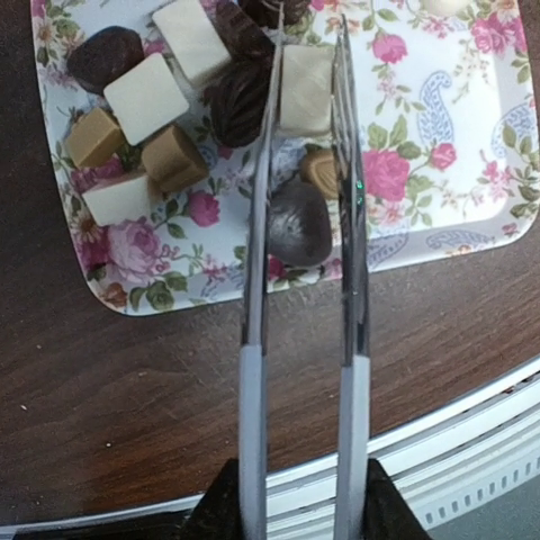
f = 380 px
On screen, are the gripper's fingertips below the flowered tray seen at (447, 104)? yes
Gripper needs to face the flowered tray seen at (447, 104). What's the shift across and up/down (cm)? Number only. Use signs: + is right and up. 7, 10
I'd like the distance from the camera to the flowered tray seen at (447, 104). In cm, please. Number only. 15
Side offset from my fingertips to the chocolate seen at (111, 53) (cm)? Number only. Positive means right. -7
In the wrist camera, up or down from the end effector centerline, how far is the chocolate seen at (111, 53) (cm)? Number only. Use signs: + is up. 12
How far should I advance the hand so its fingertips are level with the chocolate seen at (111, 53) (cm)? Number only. 8
